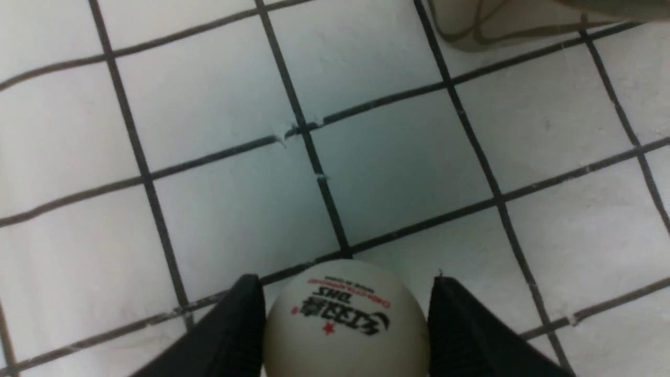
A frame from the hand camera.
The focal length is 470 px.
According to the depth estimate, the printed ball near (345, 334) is 97 mm from the camera.
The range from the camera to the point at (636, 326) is 139 mm.
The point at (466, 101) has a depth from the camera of 149 mm.
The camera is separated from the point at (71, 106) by 142 mm.
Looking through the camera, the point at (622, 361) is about 138 mm away.
